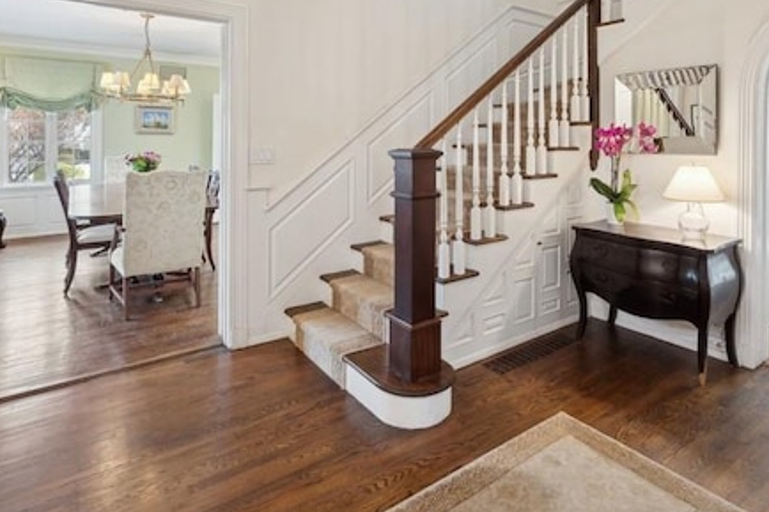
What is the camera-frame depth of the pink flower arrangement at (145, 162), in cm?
546.9
